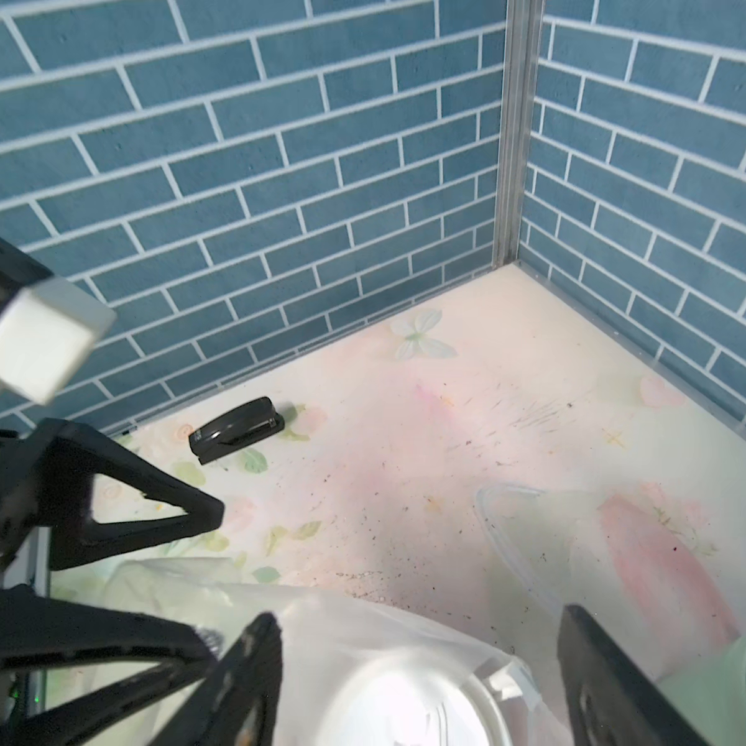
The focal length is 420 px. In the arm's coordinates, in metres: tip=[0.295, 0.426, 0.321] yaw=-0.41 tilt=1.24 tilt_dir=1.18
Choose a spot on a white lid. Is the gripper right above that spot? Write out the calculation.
White lid: at (406, 703)
Where the gripper would land: (427, 719)
Error right in the picture ~ -0.009 m
Error up in the picture ~ 0.005 m
Picture right, in the arm's axes = (cos(yaw), sin(yaw)) = (cos(-0.41), sin(-0.41)) = (0.917, -0.399)
Picture up, in the arm's axes = (-sin(yaw), cos(yaw)) = (0.399, 0.917)
Move = error right * picture right + error up * picture up = -0.009 * (0.917, -0.399) + 0.005 * (0.399, 0.917) = (-0.006, 0.008) m
Goal = tip + move = (0.295, 0.426) + (-0.006, 0.008) = (0.289, 0.434) m
Length of the move = sqrt((-0.006)**2 + 0.008**2) = 0.010 m
Lined up (within 0.02 m)? 0.010 < 0.02, so yes
